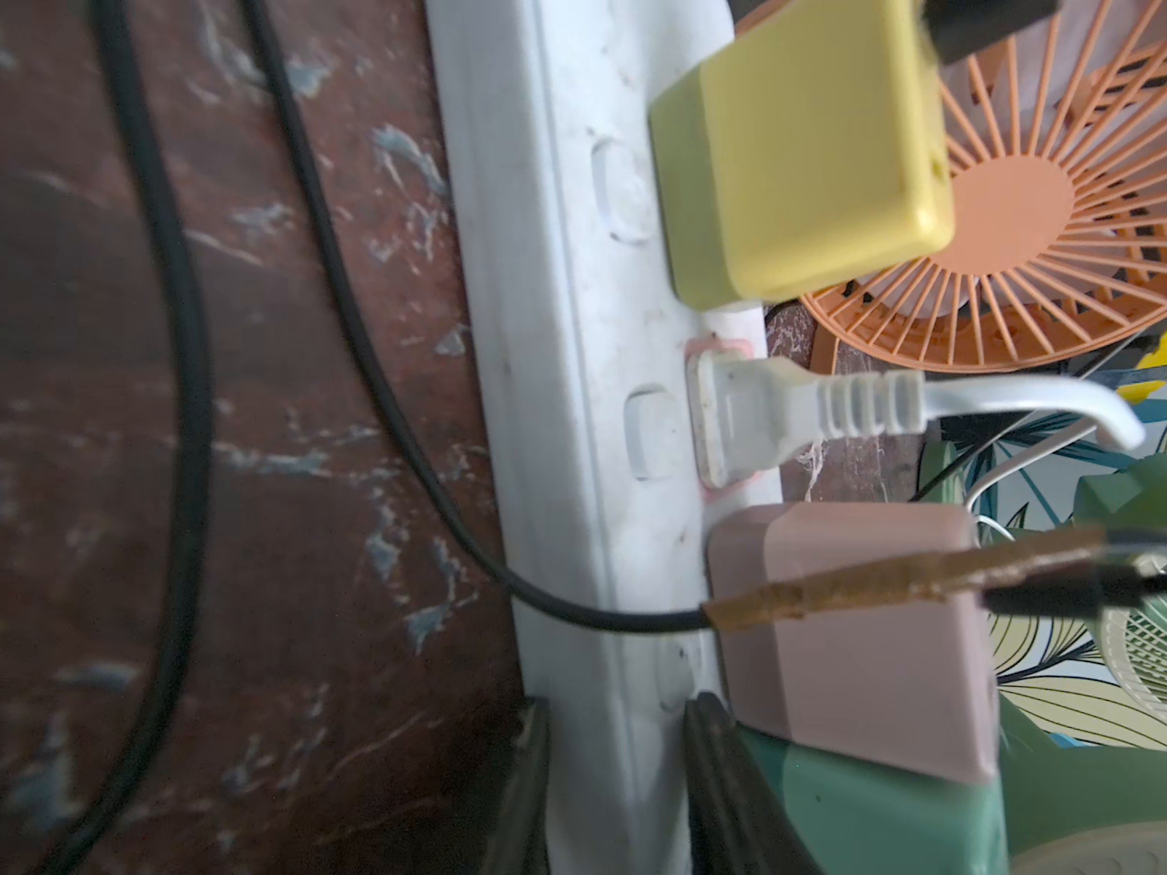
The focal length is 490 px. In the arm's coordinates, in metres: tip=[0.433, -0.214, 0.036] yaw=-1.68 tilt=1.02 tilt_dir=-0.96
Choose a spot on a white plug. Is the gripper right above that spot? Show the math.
White plug: pixel (768, 408)
Going straight down, the gripper lands at: (613, 713)
Gap right in the image ≈ 0.014 m
Gap up in the image ≈ 0.055 m
Image right, in the arm's axes = (cos(yaw), sin(yaw)) = (cos(-1.68), sin(-1.68)) = (-0.109, -0.994)
Image up, in the arm's axes = (-sin(yaw), cos(yaw)) = (0.994, -0.109)
Move = gap right × image right + gap up × image up = 0.014 × (-0.109, -0.994) + 0.055 × (0.994, -0.109) = (0.053, -0.020) m
Target = tip + move = (0.433, -0.214) + (0.053, -0.020) = (0.486, -0.234) m
Distance to move = √(0.053² + (-0.020)²) = 0.057 m
Lined up (within 0.02 m)? 0.057 ≥ 0.02, so no
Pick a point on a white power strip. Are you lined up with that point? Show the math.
White power strip: pixel (549, 71)
Going straight down, the gripper lands at: (613, 713)
Gap right in the image ≈ -0.029 m
Gap up in the image ≈ 0.103 m
Image right, in the arm's axes = (cos(yaw), sin(yaw)) = (cos(-1.68), sin(-1.68)) = (-0.109, -0.994)
Image up, in the arm's axes = (-sin(yaw), cos(yaw)) = (0.994, -0.109)
Move = gap right × image right + gap up × image up = -0.029 × (-0.109, -0.994) + 0.103 × (0.994, -0.109) = (0.106, 0.018) m
Target = tip + move = (0.433, -0.214) + (0.106, 0.018) = (0.539, -0.196) m
Distance to move = √(0.106² + 0.018²) = 0.108 m
Lined up (within 0.02 m)? 0.108 ≥ 0.02, so no
